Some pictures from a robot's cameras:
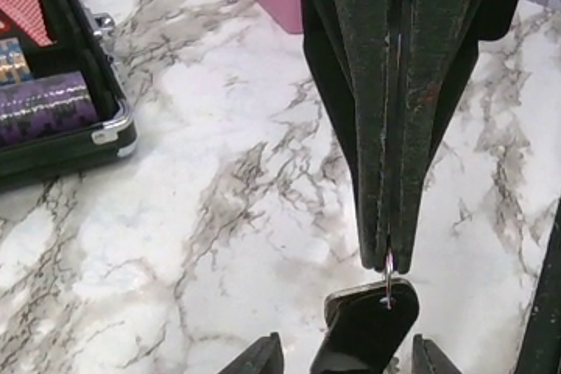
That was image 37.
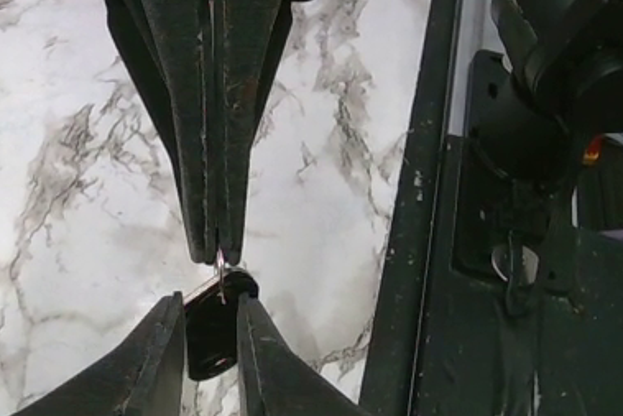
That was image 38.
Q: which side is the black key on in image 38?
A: left
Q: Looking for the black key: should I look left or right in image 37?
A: right
